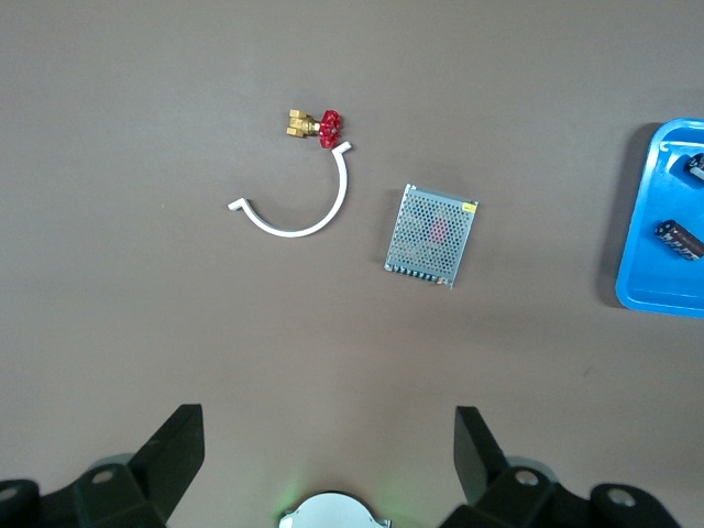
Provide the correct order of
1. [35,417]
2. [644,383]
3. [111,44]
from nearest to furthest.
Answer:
1. [111,44]
2. [644,383]
3. [35,417]

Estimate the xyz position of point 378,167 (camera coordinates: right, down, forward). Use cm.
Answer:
(3.4, -14.7, 61.9)

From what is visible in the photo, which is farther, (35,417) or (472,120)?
(35,417)

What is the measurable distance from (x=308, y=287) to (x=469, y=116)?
343 millimetres

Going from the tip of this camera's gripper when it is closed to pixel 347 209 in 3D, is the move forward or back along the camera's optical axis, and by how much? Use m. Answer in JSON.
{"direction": "forward", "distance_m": 0.469}

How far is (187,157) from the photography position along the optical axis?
0.63 m

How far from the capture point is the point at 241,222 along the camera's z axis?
648 mm

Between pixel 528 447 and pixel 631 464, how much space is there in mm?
168

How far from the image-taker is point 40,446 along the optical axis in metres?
0.75

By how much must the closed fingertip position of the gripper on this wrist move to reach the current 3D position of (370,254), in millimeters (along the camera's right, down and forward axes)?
(32, -84, 480)

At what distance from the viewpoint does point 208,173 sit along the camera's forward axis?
63.7 cm

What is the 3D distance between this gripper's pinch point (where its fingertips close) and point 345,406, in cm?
55.6

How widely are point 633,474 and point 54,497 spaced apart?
2.727 ft

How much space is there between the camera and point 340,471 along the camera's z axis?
720 millimetres

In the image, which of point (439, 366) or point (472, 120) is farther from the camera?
point (439, 366)

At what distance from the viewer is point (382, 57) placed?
0.59m

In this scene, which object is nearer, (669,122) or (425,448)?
(669,122)

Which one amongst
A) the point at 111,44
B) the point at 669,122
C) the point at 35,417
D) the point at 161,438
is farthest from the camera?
the point at 35,417

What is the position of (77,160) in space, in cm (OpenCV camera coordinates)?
(-42.5, -16.6, 64.5)

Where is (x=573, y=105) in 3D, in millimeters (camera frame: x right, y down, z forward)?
(302, -227, 585)

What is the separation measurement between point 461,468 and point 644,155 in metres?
0.62

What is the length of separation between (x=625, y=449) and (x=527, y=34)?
25.51 inches

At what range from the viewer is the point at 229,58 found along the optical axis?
603 millimetres

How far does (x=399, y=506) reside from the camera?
2.383 feet

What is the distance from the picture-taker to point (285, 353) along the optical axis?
68.4 cm

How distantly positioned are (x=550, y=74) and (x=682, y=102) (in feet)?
0.60

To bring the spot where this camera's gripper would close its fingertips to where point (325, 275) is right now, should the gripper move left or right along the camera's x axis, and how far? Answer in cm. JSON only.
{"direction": "left", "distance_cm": 3.6}
